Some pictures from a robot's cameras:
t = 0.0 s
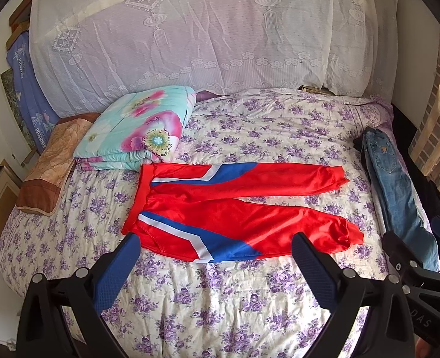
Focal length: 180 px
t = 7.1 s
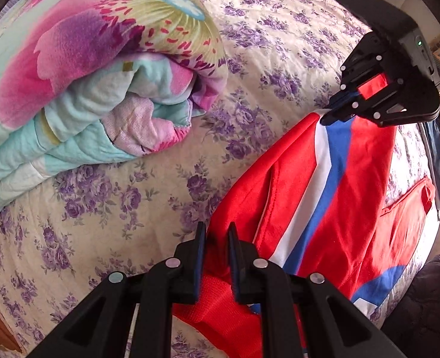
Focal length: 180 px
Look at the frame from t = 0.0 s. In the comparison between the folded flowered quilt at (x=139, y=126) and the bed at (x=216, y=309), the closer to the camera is the bed.
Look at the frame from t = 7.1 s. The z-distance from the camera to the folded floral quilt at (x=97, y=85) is 7.8 centimeters.
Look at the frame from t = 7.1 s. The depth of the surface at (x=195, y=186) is 14.9 centimeters.
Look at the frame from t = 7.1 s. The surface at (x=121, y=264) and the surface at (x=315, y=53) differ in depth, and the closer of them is the surface at (x=121, y=264).
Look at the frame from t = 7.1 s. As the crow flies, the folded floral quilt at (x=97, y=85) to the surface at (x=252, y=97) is 15.0 centimeters.
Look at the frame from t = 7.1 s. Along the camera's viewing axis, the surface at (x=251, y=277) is 7.1 centimeters out.
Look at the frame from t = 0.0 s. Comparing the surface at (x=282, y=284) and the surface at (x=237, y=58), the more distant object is the surface at (x=237, y=58).
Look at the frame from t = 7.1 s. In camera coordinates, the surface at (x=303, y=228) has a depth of 15.1 centimeters.
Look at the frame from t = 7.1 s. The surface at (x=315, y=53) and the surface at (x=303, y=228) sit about 29.2 centimeters from each other.
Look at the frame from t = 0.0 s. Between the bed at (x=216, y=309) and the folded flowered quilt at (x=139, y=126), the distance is 58.2 centimeters.
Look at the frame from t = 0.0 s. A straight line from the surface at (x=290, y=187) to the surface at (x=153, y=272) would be 42.9 centimeters long.
